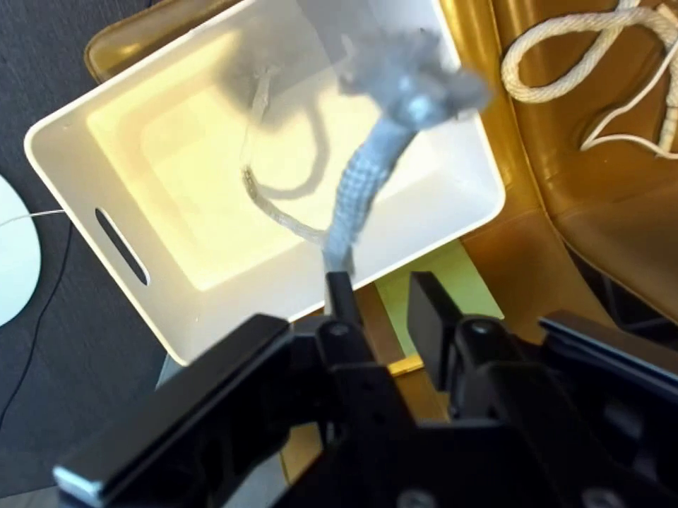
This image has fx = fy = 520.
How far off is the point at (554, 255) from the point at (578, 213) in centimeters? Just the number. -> 8.9
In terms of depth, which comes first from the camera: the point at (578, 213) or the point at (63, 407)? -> point at (578, 213)
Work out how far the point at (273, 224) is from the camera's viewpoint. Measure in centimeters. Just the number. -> 65.7
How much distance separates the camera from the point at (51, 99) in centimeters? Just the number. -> 114.2
